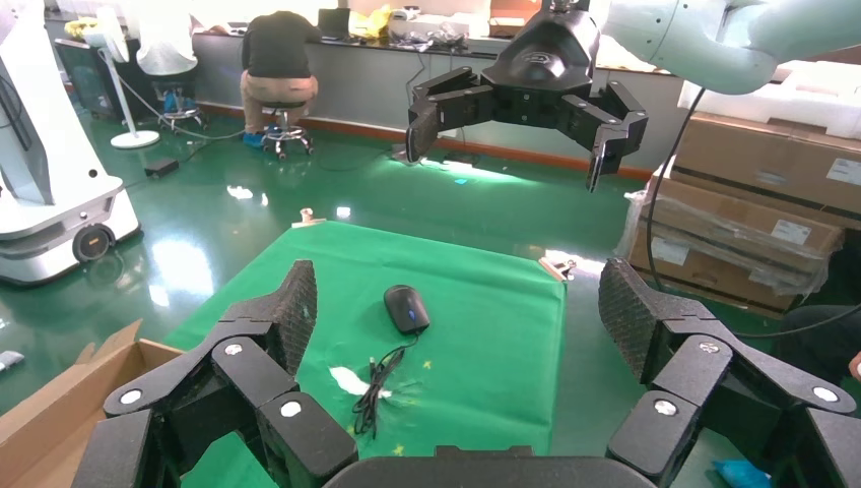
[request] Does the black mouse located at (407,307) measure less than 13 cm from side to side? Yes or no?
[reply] yes
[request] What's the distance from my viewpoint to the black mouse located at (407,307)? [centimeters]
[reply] 70.1 cm
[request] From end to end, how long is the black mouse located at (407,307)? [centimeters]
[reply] 9.1 cm
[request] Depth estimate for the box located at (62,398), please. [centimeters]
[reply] 52.0 cm
